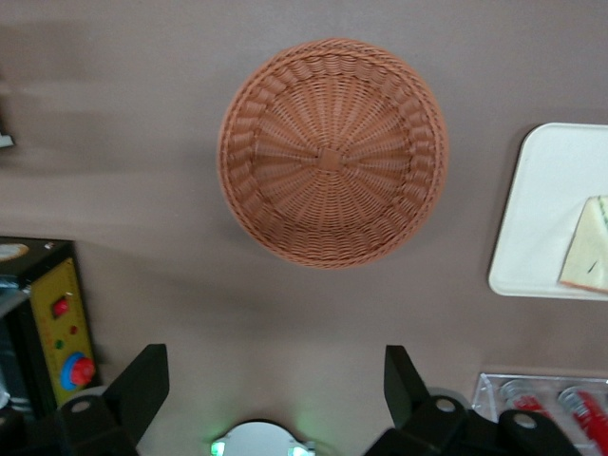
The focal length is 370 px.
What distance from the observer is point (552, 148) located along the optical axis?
50.5 centimetres

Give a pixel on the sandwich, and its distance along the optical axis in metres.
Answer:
(587, 249), 0.533 metres

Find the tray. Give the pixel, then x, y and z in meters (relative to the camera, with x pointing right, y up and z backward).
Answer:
(541,208), at (0.345, 0.036, -0.538)

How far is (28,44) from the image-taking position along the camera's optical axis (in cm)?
48.0

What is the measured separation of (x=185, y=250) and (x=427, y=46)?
450mm

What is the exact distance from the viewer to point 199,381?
0.68 meters

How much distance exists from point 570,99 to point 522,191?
0.428ft

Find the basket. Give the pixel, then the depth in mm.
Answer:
(333, 152), 509 mm

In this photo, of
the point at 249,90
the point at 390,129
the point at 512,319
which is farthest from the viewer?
the point at 512,319

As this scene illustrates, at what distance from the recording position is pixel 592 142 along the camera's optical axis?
0.50 metres

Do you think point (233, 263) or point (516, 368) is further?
point (516, 368)

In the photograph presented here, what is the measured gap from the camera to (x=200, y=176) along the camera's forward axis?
53.8cm

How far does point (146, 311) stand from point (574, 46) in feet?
2.40

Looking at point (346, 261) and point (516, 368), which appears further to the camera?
point (516, 368)

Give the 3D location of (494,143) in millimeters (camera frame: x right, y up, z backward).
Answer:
(260, 123, -507)

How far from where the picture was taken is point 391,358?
0.444 feet

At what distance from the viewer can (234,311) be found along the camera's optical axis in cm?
62.3

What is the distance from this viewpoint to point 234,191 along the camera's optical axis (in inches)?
19.48

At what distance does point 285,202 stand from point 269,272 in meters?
0.12

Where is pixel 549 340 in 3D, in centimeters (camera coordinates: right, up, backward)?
(41.5, -18.4, -62.5)
